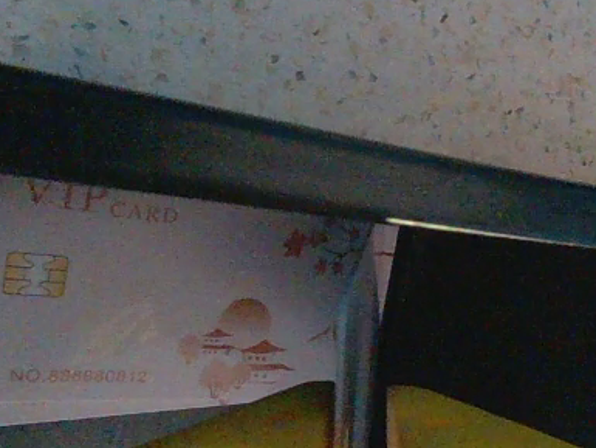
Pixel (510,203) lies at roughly 81 millimetres from the camera.
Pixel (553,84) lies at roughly 177 millimetres from the camera.
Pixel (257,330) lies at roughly 149 millimetres from the camera.
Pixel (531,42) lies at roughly 172 millimetres from the camera.
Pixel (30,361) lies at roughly 131 millimetres from the camera.
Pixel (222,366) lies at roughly 147 millimetres from the camera.
